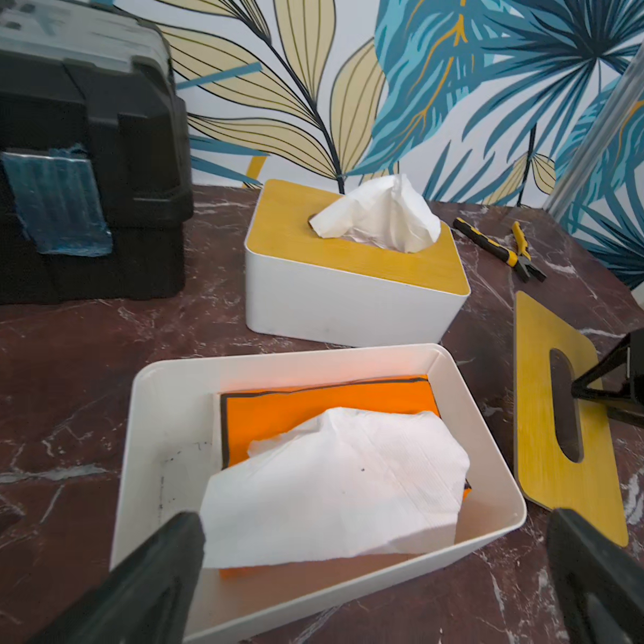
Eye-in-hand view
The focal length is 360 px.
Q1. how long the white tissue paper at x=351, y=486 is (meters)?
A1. 0.144 meters.

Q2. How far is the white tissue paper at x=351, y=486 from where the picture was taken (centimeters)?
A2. 20.4 centimeters.

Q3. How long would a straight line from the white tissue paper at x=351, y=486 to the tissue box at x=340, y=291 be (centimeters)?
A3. 16.9 centimeters.

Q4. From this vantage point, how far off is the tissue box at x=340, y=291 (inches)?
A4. 12.9 inches.

